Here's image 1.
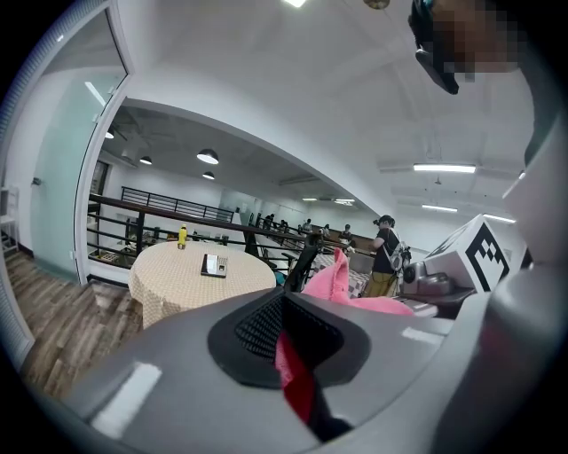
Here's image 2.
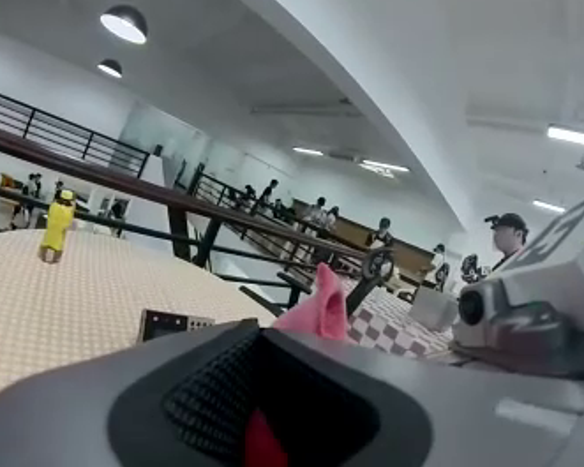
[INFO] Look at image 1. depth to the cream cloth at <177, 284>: 1.8 ft
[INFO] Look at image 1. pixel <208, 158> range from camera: 8.4 ft
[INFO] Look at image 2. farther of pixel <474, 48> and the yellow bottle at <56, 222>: pixel <474, 48>
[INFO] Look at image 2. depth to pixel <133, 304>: 2.1 ft
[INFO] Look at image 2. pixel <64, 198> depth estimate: 1.9 ft
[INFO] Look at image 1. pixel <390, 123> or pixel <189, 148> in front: pixel <390, 123>
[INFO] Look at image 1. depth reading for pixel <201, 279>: 2.2 ft
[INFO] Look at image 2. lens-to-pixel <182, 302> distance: 2.5 ft
